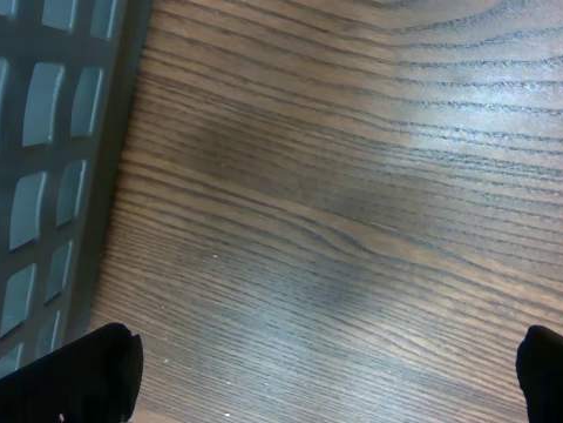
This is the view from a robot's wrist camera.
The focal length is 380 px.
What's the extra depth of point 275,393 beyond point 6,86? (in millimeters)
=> 122
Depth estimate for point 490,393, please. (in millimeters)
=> 198
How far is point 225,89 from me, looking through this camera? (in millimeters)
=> 188
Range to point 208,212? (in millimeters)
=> 206
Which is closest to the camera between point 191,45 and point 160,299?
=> point 191,45
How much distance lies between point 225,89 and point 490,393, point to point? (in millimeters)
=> 213
